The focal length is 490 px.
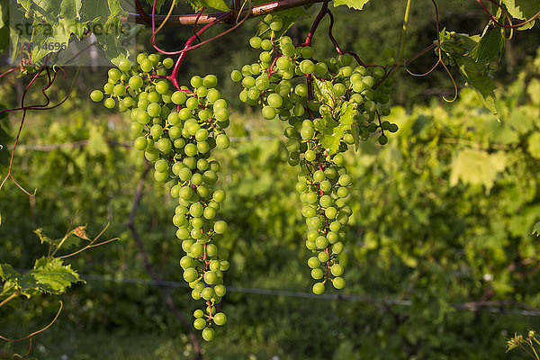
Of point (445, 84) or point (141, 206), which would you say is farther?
point (445, 84)

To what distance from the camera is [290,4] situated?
79 cm

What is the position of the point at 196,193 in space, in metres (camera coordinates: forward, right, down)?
(0.75, -0.11, 0.02)

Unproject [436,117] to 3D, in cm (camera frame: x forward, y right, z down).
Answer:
(300, 102, -38)

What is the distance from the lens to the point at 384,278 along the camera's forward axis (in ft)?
12.7

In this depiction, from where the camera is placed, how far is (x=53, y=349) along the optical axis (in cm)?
316

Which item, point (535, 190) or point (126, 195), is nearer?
point (535, 190)

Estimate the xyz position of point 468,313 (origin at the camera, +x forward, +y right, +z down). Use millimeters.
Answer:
(2818, 1141, 768)

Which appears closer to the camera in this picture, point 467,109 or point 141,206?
point 467,109

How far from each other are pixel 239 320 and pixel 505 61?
16791 mm

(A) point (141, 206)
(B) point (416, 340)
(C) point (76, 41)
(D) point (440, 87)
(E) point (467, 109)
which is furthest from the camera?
(D) point (440, 87)

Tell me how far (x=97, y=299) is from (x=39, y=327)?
1.40 feet

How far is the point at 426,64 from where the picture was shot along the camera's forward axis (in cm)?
2025

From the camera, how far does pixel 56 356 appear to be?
3.09 meters

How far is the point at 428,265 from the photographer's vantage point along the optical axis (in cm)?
319

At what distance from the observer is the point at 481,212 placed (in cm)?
364

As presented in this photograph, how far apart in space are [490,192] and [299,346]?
174 centimetres

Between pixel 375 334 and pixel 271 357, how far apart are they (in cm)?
68

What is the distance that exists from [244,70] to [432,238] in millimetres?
3243

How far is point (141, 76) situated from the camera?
0.77 meters

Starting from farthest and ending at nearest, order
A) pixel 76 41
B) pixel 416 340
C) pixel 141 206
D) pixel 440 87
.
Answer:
pixel 440 87
pixel 141 206
pixel 416 340
pixel 76 41

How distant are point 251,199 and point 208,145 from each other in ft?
11.1

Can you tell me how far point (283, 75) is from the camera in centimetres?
77
